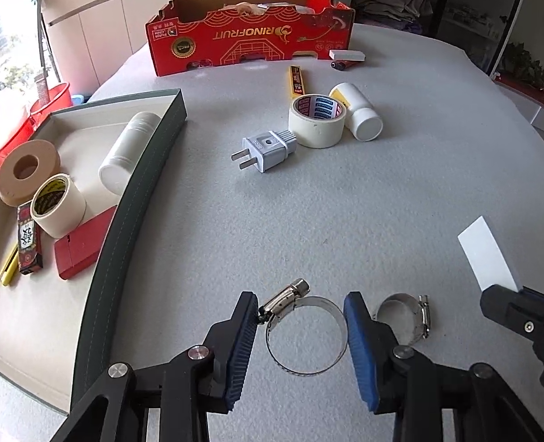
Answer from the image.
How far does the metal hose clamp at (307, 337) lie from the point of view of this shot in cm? roughly 15.4 cm
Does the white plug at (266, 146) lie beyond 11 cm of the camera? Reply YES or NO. YES
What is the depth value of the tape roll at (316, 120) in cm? roughly 22.2 cm
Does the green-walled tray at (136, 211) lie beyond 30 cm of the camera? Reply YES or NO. NO
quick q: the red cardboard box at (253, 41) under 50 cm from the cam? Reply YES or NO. YES
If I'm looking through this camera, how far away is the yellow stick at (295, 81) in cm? roughly 30.5 cm
